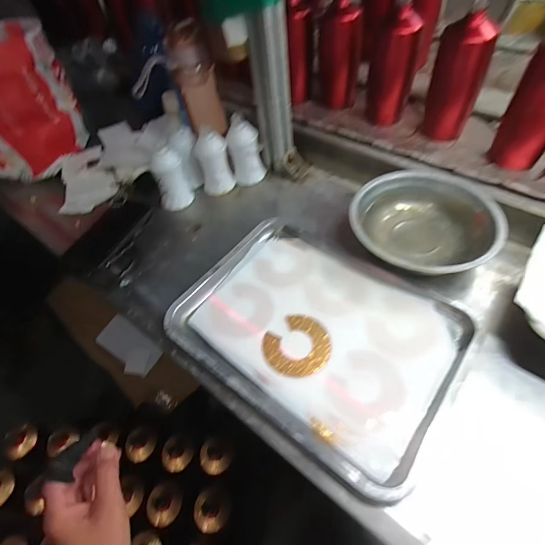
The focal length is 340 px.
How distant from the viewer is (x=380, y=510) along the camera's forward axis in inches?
12.55

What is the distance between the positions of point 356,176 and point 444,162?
0.15m

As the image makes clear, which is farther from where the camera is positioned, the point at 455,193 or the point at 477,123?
the point at 477,123

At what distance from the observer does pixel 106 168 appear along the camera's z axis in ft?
2.34

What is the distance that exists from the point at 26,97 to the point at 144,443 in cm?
77.8

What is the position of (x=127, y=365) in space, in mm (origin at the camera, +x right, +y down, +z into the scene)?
(-446, 286, 1046)

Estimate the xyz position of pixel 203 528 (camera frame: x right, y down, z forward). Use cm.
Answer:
(-13.9, 51.8, 69.0)

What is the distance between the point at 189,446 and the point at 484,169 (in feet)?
2.67

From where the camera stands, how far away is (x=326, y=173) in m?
0.69

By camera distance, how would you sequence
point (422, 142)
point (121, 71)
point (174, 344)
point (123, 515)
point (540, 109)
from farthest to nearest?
point (121, 71) > point (422, 142) > point (540, 109) > point (174, 344) > point (123, 515)

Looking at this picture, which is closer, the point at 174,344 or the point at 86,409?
the point at 174,344

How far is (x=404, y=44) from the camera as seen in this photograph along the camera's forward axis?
0.59 metres

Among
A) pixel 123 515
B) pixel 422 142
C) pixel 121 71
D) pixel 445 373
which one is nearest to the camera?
pixel 123 515

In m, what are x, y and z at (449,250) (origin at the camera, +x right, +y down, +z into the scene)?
(0.257, -0.032, 0.493)

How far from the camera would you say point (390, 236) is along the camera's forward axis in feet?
1.69

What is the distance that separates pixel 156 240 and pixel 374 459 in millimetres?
450

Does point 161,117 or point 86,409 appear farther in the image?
point 86,409

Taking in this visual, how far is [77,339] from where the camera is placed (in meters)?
1.17

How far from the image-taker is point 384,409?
37.5cm

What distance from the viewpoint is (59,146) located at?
2.476 feet

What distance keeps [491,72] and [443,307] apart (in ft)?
2.17

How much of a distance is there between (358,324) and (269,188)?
0.33 metres

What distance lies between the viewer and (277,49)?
50.3cm
